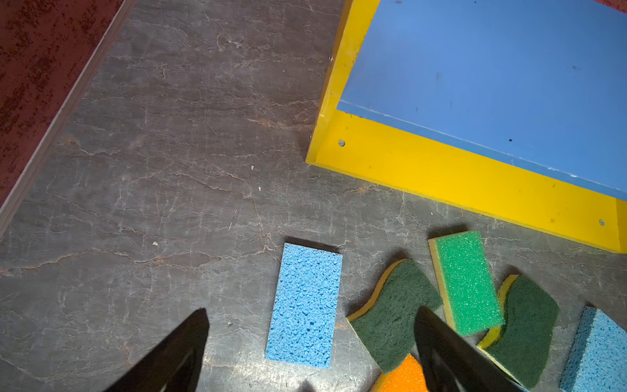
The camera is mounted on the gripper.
Query: If the orange sponge @ (406, 379) were picked up and set down at the blue sponge @ (308, 287), which way would it have moved across the image: left or right?
Result: left
Query: The orange sponge @ (406, 379) doesn't move. Which direction in the frame, up or down, does the blue sponge @ (308, 287) have to travel to reach it?
Result: down
